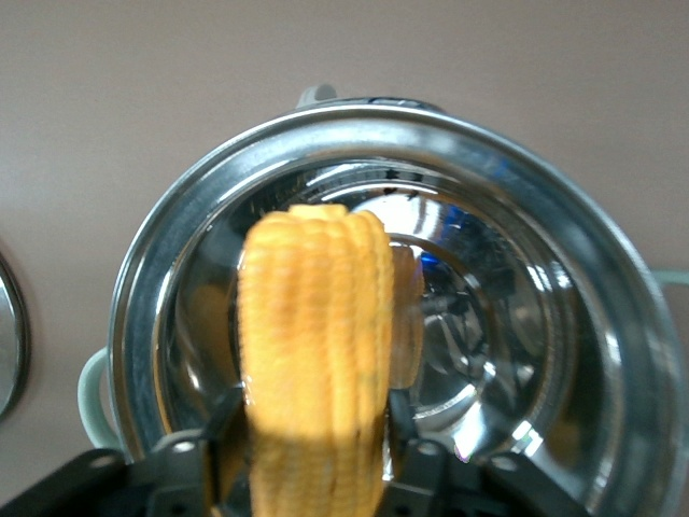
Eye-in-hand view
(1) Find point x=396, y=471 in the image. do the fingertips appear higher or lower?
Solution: Higher
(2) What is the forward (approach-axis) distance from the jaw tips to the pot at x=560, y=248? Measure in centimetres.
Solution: 0.5 cm
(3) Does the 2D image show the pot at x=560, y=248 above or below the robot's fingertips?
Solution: Above
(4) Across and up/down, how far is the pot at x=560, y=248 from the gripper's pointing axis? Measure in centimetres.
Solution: Right by 9.4 cm, up by 6.4 cm
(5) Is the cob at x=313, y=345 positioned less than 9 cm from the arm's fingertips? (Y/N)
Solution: Y
